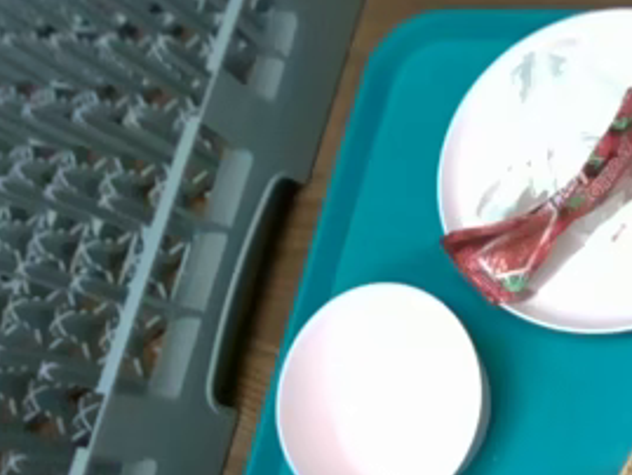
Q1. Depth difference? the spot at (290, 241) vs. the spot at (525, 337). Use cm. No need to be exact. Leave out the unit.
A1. 11

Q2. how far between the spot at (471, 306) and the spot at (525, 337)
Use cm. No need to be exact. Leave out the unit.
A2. 4

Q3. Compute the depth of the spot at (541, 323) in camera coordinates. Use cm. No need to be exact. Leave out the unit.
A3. 39

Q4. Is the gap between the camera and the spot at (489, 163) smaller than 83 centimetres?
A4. Yep.

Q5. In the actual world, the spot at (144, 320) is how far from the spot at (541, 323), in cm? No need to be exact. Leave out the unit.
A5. 22

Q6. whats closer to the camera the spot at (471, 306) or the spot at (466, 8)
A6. spot at (471, 306)

